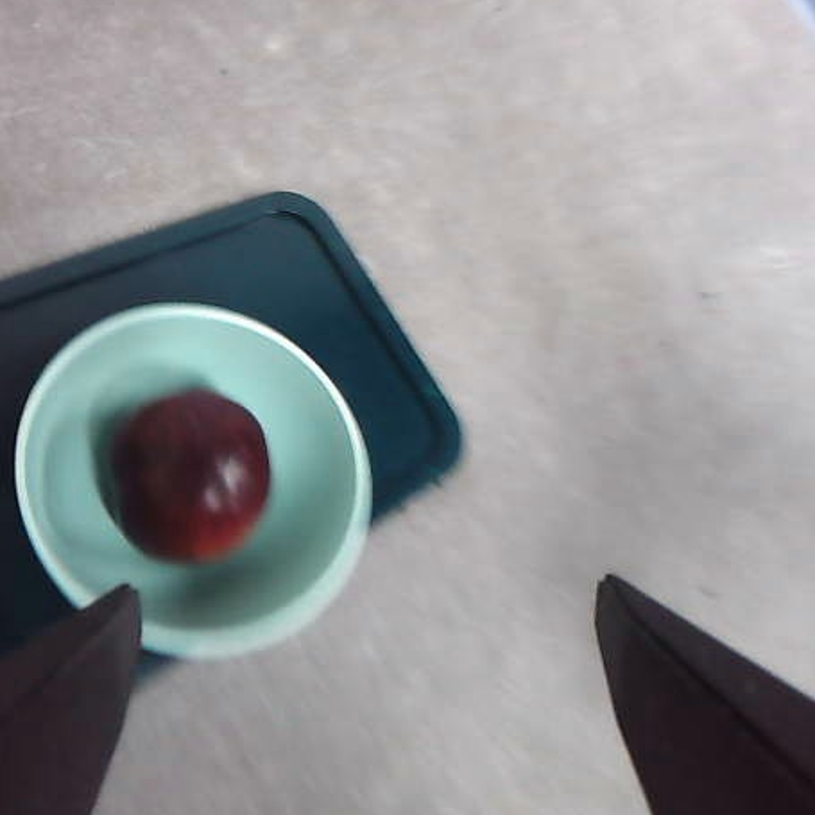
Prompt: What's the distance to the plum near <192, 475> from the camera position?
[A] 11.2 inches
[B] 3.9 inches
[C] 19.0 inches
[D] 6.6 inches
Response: A

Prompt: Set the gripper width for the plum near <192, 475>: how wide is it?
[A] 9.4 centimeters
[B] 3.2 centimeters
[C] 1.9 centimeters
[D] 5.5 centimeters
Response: D

